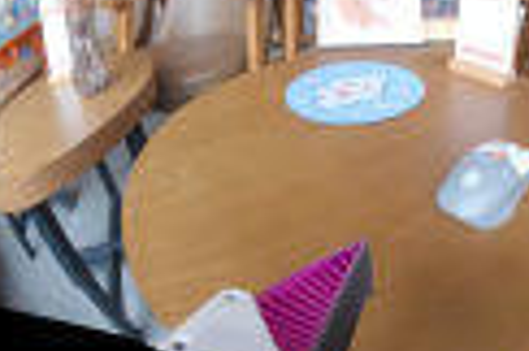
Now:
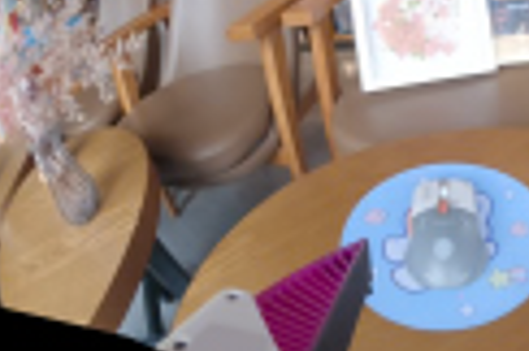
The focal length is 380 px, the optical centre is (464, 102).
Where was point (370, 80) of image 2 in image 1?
[324, 37]
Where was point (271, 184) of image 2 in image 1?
hidden
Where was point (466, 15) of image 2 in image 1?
[404, 0]
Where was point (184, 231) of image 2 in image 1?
hidden
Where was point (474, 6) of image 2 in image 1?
out of view
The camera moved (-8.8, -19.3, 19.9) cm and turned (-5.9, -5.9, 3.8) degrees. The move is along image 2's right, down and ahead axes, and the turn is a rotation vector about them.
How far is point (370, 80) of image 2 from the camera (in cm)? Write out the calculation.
Same point in image 1: (324, 37)
Lens distortion: too large to triangulate
Depth ≈ 73.9 cm
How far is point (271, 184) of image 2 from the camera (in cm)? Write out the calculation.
Same point in image 1: hidden, so can't triangulate
Depth ≈ 112.4 cm
